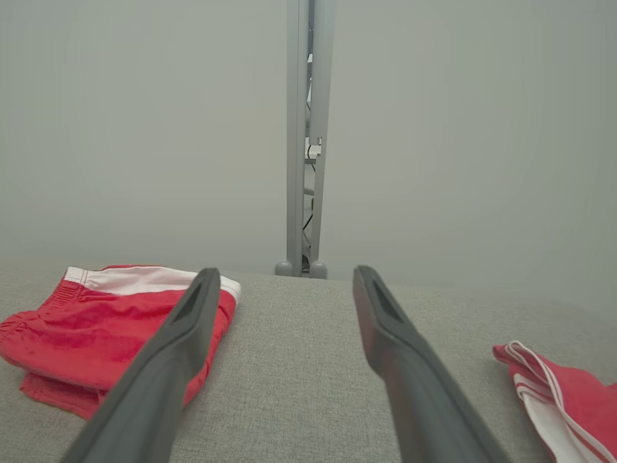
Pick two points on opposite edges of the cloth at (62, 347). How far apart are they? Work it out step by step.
Real size ≈ 13.5 cm
Edge pixels: (27, 394), (125, 265)
Size in the image = √((125 − 27)² + (394 − 265)²) = 162 px
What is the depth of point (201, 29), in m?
0.561
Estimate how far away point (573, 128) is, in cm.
54.4
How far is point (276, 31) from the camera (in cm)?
55.3
